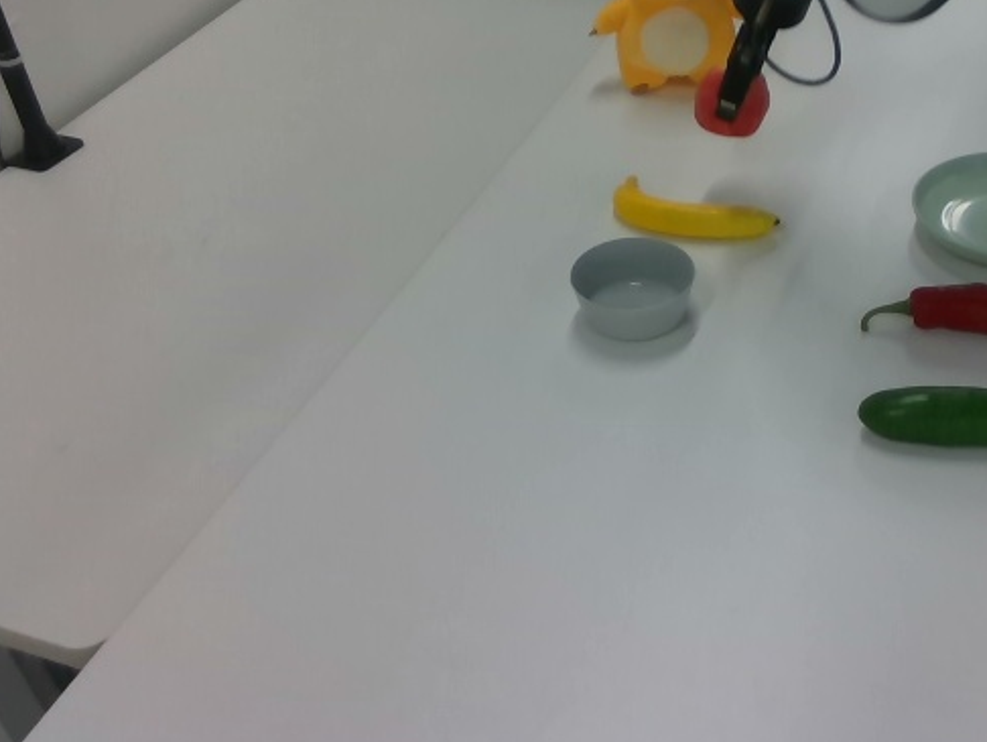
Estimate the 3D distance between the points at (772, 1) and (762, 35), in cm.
4.1
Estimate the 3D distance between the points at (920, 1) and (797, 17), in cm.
19.2
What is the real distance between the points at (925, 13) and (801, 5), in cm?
17.0
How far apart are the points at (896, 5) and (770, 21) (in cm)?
18.7
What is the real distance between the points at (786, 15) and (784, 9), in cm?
0.9
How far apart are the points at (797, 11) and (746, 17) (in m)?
0.048
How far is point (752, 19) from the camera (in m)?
1.164
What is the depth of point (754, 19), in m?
1.163
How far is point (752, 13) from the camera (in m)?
1.160
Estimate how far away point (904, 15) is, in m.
1.001
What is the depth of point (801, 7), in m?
1.153
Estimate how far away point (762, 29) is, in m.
1.168
